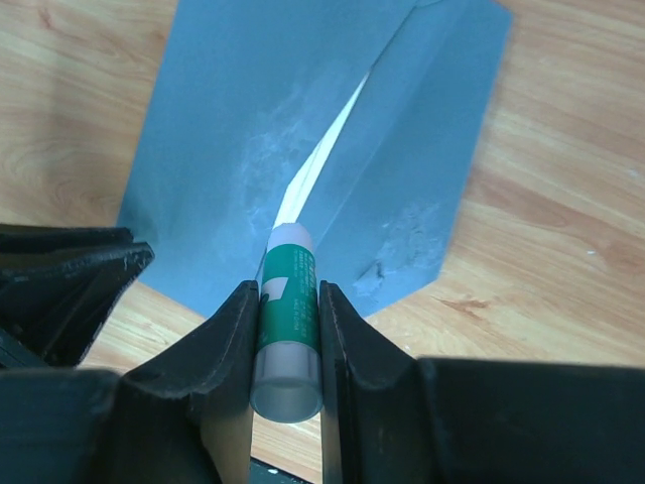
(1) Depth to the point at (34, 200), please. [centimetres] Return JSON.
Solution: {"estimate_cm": 25.2}
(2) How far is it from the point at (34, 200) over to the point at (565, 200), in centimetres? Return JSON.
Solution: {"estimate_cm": 29.2}
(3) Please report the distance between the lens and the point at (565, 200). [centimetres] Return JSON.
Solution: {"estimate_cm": 20.6}
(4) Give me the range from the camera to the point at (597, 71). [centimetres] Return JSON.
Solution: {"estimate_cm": 18.0}
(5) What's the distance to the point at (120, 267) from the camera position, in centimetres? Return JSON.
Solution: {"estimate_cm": 22.0}
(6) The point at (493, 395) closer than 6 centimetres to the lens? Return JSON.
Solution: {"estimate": true}
